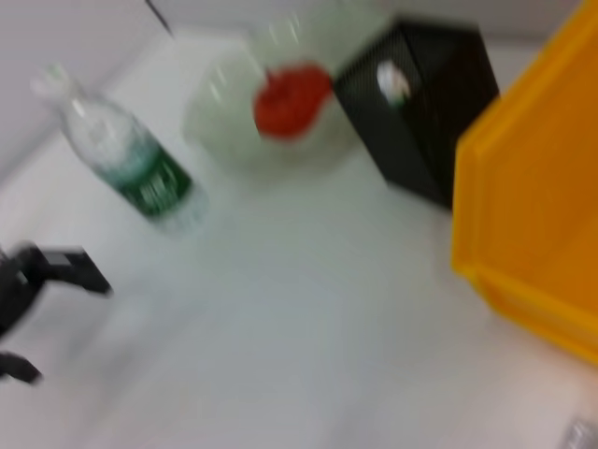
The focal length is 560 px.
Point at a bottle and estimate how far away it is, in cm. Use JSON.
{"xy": [117, 147], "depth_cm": 46.6}
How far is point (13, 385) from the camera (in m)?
0.504
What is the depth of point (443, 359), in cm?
33.0
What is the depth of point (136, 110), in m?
0.770
